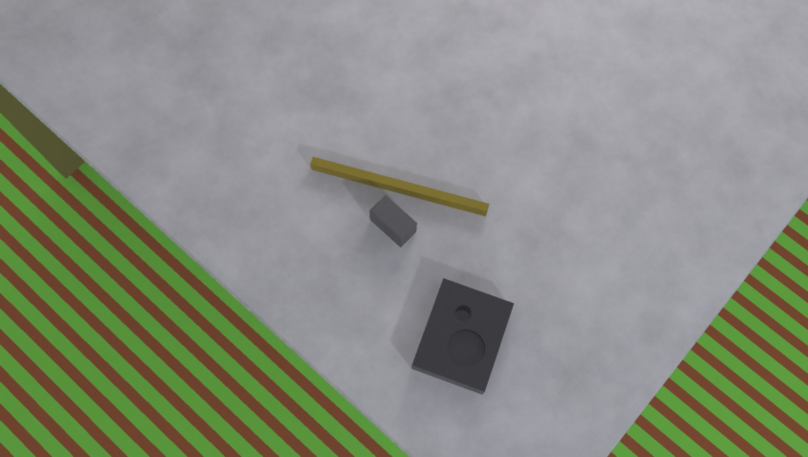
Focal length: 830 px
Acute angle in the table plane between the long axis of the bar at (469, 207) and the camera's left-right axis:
16 degrees
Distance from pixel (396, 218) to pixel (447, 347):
14 centimetres
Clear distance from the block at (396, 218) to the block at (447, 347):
6 centimetres
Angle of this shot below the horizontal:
71 degrees
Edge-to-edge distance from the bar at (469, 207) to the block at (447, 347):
9 centimetres
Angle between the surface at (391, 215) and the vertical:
90 degrees
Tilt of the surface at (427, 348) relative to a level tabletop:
0 degrees
